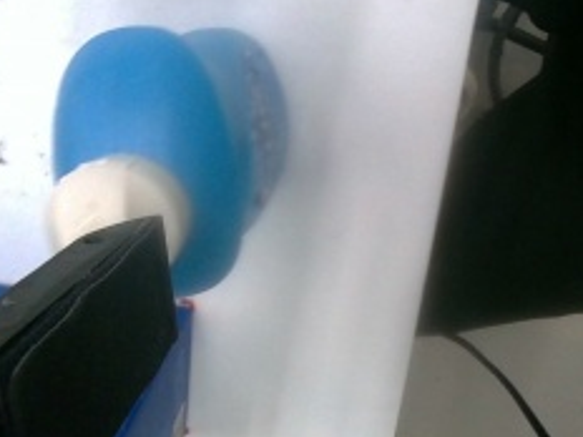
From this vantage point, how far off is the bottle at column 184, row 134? 0.159 m
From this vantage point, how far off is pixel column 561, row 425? 1.080 m
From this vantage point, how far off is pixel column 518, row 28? 0.752 m
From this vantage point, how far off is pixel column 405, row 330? 0.354 m
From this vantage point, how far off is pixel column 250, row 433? 0.387 m
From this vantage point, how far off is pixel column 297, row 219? 0.335 m
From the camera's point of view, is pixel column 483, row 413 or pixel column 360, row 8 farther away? pixel column 483, row 413
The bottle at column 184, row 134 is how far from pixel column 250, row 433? 0.284 m
